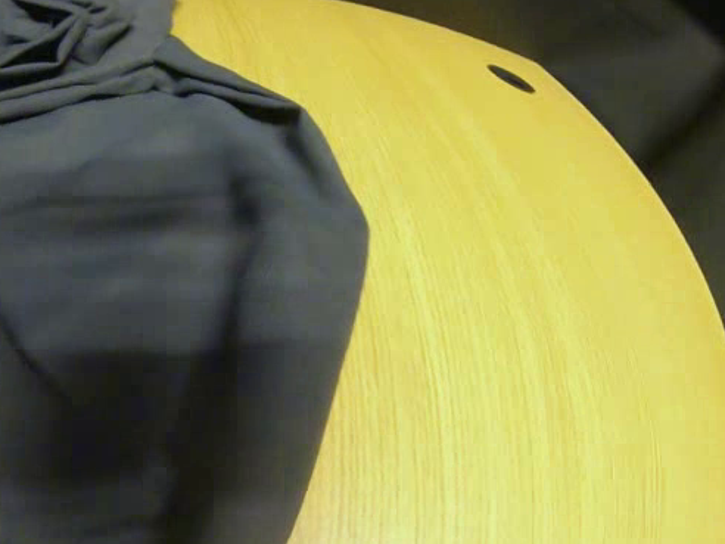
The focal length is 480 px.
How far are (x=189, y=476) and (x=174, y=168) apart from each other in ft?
0.52

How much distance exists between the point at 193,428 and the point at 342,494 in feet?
0.19

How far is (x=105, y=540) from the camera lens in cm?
10.4

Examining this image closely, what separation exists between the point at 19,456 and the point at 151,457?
0.145 ft

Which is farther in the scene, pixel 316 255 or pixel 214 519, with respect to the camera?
pixel 316 255

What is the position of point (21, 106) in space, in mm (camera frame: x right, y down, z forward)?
(-170, -118, 202)

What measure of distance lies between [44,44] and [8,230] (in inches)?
5.47

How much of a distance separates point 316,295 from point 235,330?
0.115 ft

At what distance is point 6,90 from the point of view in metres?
0.20

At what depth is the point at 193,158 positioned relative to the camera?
21.6cm

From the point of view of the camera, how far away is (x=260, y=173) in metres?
0.22

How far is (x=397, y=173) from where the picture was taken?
0.27 m

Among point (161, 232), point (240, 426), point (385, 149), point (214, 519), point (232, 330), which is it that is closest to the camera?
point (214, 519)

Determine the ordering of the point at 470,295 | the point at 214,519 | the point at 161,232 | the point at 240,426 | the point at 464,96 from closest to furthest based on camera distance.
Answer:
the point at 214,519, the point at 240,426, the point at 161,232, the point at 470,295, the point at 464,96

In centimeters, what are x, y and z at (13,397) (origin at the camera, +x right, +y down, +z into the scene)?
(-11.1, 4.4, 11.6)

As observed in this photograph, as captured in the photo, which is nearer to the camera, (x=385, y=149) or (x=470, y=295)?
(x=470, y=295)

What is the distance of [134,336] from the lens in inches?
5.75

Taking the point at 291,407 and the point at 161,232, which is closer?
the point at 291,407

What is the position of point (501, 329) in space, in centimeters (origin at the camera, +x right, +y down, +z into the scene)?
(6.8, 2.6, 22.1)

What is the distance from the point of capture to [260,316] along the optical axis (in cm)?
16.2

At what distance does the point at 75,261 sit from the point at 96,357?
4.9 cm

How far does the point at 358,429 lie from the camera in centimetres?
16.4

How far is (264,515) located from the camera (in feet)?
0.40
